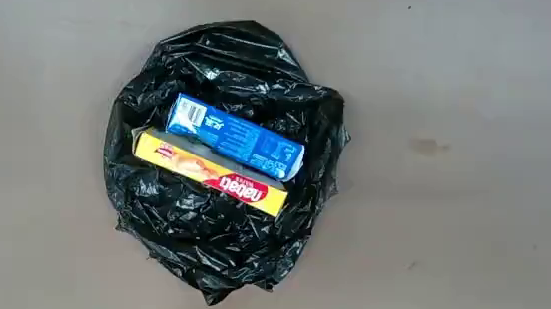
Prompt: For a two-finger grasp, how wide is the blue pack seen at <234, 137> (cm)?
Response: about 5.5 centimeters

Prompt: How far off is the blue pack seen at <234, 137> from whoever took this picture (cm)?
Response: about 50.0 centimeters

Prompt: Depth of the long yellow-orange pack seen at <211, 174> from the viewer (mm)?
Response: about 481 millimeters

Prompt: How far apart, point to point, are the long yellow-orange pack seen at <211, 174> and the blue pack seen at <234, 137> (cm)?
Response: about 6.1 centimeters

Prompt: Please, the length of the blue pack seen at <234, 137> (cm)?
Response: about 18.6 centimeters

